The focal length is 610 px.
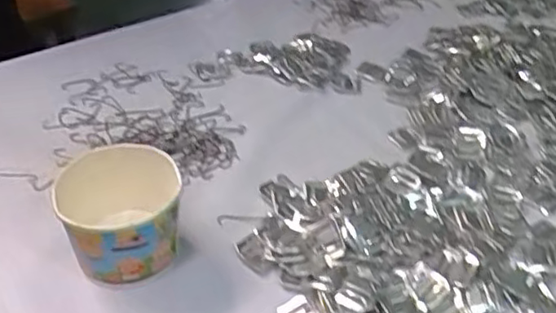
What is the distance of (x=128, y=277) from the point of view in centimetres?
46.8

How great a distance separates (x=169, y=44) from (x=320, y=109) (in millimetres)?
294

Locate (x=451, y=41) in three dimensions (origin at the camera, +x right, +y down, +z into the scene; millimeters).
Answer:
(225, -149, 792)

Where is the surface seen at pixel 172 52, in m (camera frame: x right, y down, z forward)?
(-0.148, -0.146, 0.871)

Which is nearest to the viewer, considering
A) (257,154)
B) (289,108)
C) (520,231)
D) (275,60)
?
(520,231)

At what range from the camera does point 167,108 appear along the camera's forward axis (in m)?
0.668

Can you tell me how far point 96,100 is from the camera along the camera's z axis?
2.238 feet

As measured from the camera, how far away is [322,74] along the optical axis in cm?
72.4

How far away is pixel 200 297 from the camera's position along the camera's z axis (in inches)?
18.54

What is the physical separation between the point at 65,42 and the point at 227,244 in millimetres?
416

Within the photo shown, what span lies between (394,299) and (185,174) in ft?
0.764

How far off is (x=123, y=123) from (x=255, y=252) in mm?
228

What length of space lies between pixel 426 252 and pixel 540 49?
39.4 centimetres

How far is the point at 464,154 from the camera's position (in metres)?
0.607

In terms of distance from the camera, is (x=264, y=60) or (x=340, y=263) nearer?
(x=340, y=263)

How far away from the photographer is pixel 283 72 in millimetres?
738

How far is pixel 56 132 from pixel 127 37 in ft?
0.776

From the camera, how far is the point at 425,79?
2.352 ft

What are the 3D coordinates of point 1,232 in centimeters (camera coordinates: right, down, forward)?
(-23.3, 6.4, 52.6)

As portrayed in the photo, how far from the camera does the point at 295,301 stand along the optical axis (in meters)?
0.463

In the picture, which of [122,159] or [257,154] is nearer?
[122,159]

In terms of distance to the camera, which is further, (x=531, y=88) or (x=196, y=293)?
(x=531, y=88)

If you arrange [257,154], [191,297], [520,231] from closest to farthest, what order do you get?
1. [191,297]
2. [520,231]
3. [257,154]
